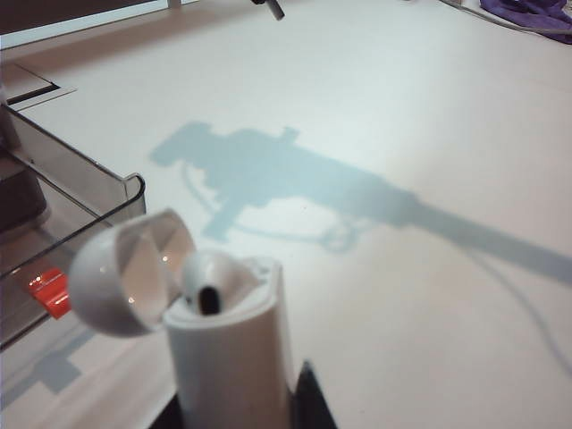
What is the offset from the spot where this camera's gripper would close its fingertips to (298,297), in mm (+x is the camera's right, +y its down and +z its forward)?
(13, 20, 194)

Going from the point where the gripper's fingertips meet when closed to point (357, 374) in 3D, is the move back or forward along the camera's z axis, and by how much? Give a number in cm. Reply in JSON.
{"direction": "forward", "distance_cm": 15.6}

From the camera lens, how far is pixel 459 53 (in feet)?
2.36

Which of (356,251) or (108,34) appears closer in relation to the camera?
(356,251)

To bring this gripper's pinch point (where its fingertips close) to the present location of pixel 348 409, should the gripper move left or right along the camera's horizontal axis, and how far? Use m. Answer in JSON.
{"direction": "right", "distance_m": 0.040}

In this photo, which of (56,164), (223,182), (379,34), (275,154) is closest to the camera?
(56,164)

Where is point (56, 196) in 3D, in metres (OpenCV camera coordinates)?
(-0.195, -0.016, 0.336)

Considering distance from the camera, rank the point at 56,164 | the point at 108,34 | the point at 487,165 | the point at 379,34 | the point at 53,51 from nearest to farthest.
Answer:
the point at 56,164, the point at 487,165, the point at 53,51, the point at 108,34, the point at 379,34

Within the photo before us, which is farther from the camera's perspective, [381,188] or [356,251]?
[381,188]

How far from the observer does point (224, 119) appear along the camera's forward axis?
0.46 m

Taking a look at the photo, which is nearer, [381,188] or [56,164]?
[56,164]

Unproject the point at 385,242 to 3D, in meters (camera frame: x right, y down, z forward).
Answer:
(0.077, 0.023, 0.340)

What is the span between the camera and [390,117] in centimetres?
51.0

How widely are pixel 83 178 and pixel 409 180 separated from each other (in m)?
0.30

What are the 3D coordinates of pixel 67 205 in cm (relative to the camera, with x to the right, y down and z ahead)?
(-18.3, -0.8, 33.1)

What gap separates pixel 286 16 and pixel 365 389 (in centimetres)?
70.7

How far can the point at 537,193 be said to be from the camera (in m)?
0.42

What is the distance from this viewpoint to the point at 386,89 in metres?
0.57

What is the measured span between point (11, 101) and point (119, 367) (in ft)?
1.17

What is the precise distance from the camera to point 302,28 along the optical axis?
28.53 inches

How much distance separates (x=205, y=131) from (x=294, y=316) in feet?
0.81

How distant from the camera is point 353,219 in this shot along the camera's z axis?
35.8 cm

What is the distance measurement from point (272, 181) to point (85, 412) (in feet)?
0.77

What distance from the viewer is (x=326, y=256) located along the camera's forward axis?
321mm

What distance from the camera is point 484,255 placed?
1.123ft

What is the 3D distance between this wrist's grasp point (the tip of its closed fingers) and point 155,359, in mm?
173

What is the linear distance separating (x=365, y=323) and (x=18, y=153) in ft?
0.87
